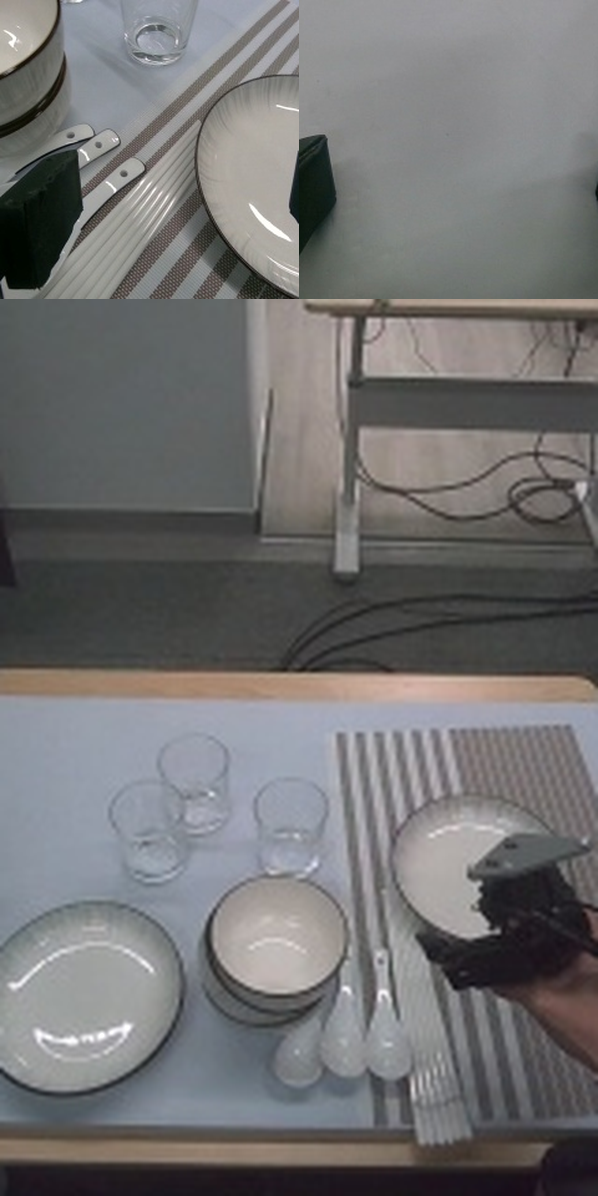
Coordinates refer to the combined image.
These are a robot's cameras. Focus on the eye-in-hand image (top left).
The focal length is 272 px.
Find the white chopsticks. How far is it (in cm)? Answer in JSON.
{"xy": [136, 212], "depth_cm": 20.3}
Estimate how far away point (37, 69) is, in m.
0.134
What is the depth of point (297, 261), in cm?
18.9
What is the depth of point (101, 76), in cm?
26.5
